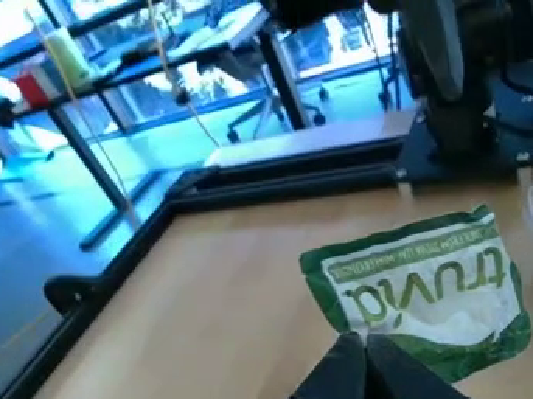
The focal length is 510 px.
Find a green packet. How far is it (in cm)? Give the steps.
Pixel: (415, 283)
Edges: (335, 329), (520, 279)
Size in the image = sqrt((520 - 335)^2 + (329 - 279)^2) = 192 px
True size: about 4.7 cm
Depth = focal length * true size / size in the image = 510 * 4.7 / 192 = 12.5 cm
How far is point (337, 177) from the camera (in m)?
0.525
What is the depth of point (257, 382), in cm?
37.5
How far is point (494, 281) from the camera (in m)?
0.121
